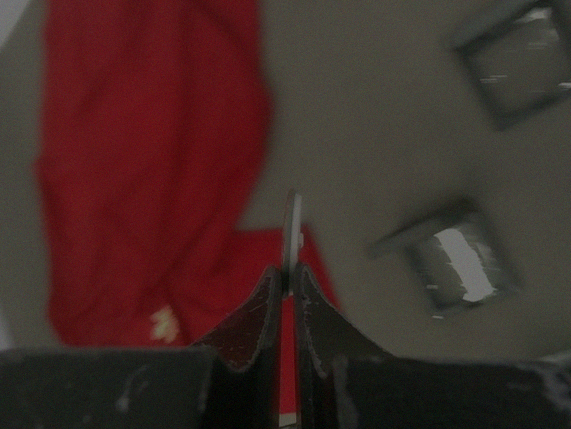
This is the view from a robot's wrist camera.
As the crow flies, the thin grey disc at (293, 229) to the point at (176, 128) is 36.4 centimetres.
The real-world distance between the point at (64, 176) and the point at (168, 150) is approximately 22.7 centimetres.
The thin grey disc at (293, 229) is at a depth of 13.7 centimetres.
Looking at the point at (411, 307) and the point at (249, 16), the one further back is the point at (249, 16).
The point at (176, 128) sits 46.2 centimetres from the camera.
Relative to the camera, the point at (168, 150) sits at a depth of 47.6 centimetres.
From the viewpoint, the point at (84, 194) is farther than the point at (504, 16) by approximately 29.3 centimetres.
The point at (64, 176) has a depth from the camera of 59.9 centimetres.
